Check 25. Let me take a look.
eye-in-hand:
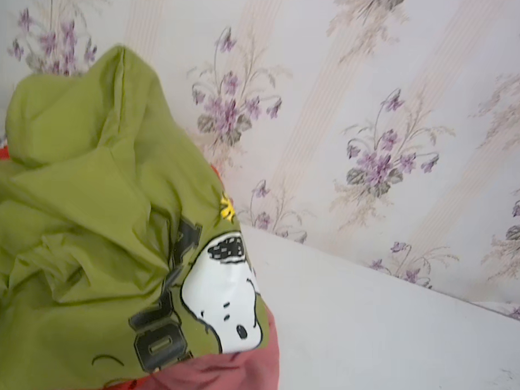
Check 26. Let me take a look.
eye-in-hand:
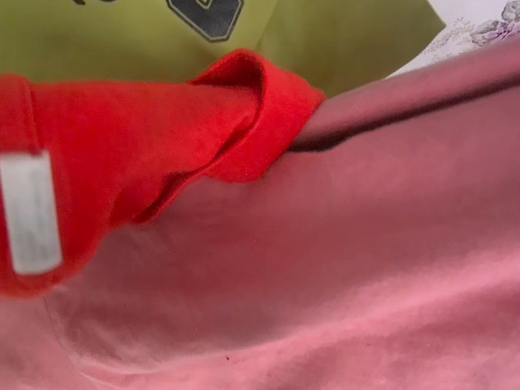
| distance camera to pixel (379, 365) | 152 mm |
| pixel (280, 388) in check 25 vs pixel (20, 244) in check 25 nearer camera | Pixel (20, 244) in check 25 |
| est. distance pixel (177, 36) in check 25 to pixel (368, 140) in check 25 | 268 mm |
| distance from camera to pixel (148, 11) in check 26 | 187 mm |
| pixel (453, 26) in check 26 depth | 495 mm |
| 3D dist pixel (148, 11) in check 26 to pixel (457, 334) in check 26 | 182 mm |
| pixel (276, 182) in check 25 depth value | 550 mm |
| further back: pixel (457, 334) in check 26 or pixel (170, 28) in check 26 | Pixel (170, 28) in check 26 |
